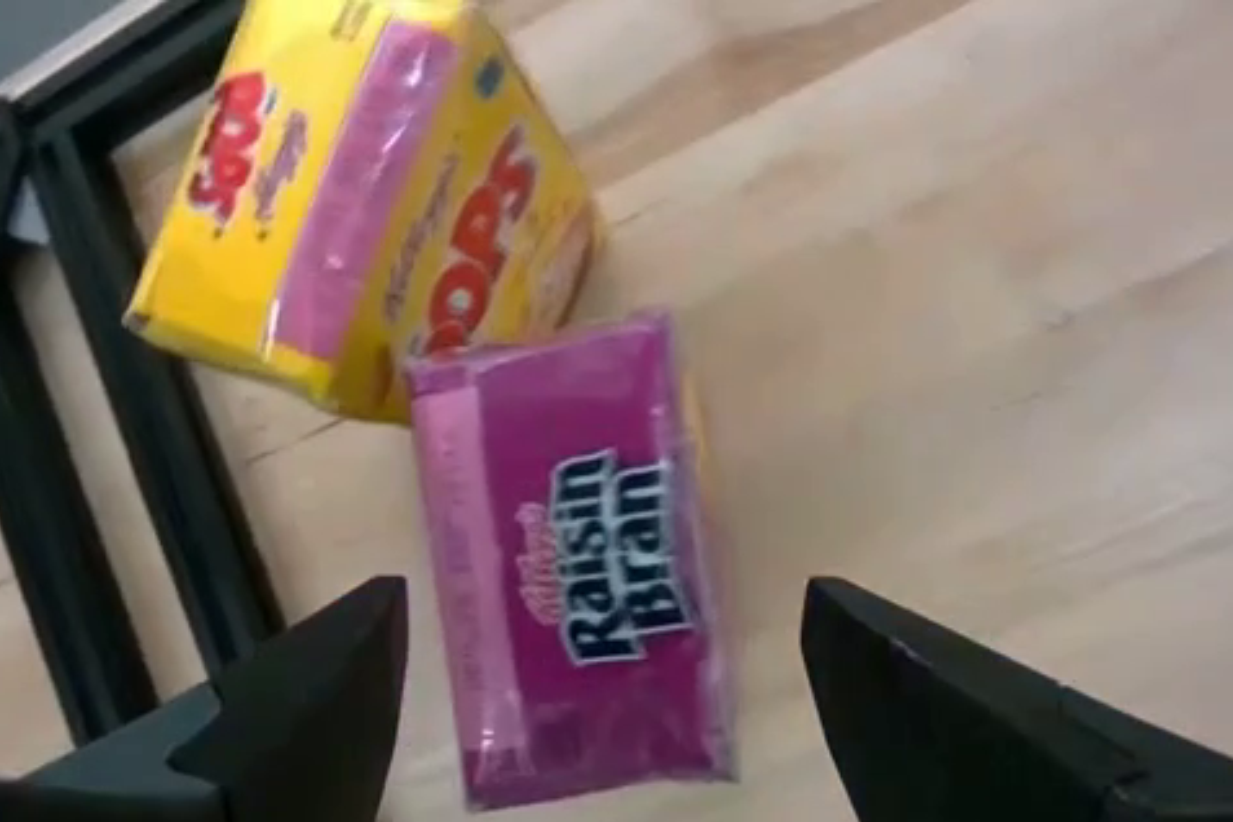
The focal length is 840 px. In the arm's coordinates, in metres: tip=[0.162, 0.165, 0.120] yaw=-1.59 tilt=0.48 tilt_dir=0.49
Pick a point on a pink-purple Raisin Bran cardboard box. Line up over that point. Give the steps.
Pink-purple Raisin Bran cardboard box: at (577, 582)
Where the gripper would land: (651, 595)
Gap right in the image ≈ -0.013 m
Gap up in the image ≈ 0.003 m
Image right, in the arm's axes = (cos(yaw), sin(yaw)) = (cos(-1.59), sin(-1.59)) = (-0.019, -1.000)
Image up, in the arm's axes = (-sin(yaw), cos(yaw)) = (1.000, -0.019)
Move = gap right × image right + gap up × image up = -0.013 × (-0.019, -1.000) + 0.003 × (1.000, -0.019) = (0.003, 0.013) m
Target = tip + move = (0.162, 0.165) + (0.003, 0.013) = (0.165, 0.178) m
Length of the move = √(0.003² + 0.013²) = 0.013 m
Lined up before moving (within 0.02 m)? 0.013 < 0.02, so yes
